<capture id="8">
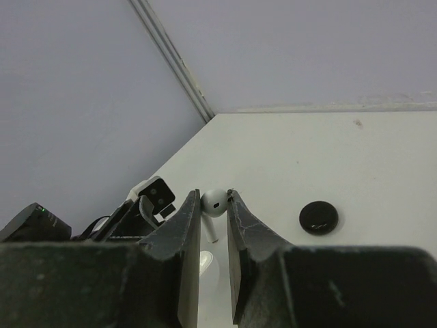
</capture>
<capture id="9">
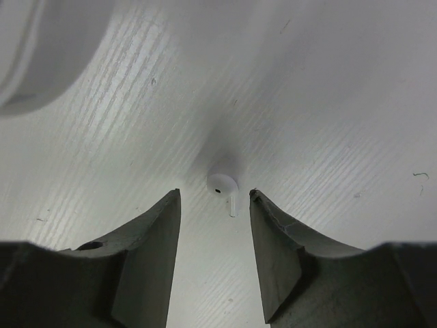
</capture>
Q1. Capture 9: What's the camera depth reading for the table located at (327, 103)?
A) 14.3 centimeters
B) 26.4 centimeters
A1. A

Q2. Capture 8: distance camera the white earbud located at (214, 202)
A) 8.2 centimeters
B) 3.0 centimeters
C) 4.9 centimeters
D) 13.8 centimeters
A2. D

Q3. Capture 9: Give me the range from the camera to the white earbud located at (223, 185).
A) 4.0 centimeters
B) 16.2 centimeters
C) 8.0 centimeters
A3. B

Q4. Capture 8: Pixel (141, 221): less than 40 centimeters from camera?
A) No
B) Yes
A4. B

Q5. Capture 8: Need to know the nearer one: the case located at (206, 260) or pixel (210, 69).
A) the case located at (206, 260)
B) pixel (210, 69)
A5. A

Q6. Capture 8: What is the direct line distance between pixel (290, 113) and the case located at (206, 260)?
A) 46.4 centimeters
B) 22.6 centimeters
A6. A

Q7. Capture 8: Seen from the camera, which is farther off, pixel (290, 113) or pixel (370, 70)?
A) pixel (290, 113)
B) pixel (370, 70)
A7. A

